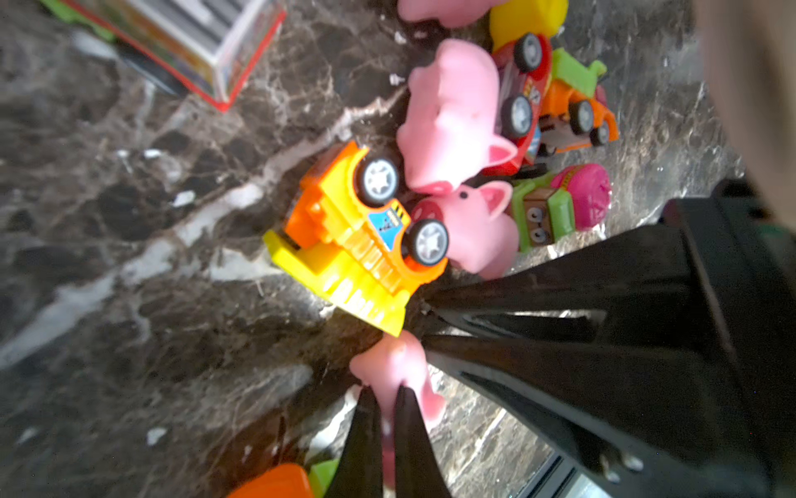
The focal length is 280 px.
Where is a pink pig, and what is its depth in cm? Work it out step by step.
Pixel: (449, 142)
Edge pixels: (398, 128), (497, 103)
Apparent span = sqrt((497 - 398)^2 + (128 - 103)^2) = 102 px
Real span: about 3.2 cm
Distance from the camera = focal length * real span / apparent span = 280 * 3.2 / 102 = 8.8 cm
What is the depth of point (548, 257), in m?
0.17
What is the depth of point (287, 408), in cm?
9.7
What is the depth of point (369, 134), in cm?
9.9
